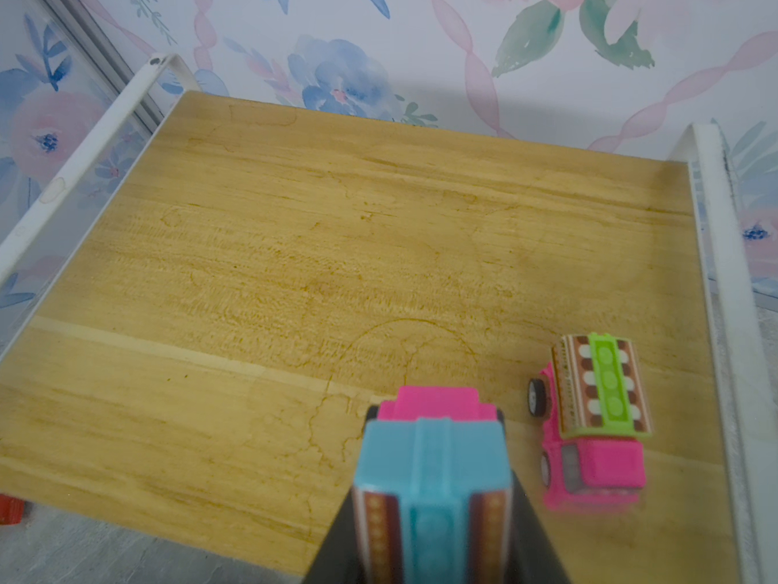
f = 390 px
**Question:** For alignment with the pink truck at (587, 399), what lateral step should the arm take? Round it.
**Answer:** My estimate is 2 inches right.

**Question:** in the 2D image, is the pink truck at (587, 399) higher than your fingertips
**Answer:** Yes.

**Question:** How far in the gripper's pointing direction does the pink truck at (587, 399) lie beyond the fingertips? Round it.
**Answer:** The pink truck at (587, 399) is 1 inch ahead.

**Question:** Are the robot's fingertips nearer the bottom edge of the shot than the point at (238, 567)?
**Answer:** No.

